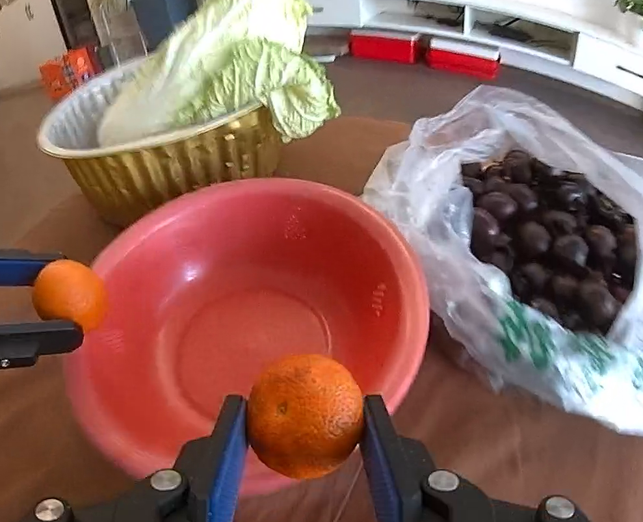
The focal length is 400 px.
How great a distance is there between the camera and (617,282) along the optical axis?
219mm

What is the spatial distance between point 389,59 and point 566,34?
913mm

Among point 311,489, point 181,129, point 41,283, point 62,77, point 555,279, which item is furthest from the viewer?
point 62,77

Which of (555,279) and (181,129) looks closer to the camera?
(555,279)

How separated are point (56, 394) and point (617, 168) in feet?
1.261

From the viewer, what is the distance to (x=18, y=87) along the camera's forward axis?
297.8 cm

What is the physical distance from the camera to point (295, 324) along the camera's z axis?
9.68 inches

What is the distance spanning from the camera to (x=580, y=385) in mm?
160

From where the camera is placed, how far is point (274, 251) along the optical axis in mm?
268

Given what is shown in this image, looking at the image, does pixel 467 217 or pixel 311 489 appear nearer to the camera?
pixel 311 489

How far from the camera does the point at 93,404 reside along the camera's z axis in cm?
15.4

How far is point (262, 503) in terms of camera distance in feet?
0.559

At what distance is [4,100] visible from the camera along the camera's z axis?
2.932m

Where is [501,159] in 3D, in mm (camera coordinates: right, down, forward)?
(155, -90, 312)

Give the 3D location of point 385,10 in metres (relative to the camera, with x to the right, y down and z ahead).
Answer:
(0.351, -1.340, 1.801)

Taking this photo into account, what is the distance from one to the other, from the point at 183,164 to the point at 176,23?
88.36 inches

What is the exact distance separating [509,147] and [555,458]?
213 mm

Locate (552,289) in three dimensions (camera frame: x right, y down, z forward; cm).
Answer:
(14.9, 1.5, 22.6)

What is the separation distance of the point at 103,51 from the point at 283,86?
9.410 ft

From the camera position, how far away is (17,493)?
6.45 inches

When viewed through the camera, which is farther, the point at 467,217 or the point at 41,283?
the point at 467,217

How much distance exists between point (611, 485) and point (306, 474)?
189mm

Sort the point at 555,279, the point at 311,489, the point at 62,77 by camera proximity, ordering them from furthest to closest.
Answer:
the point at 62,77, the point at 555,279, the point at 311,489
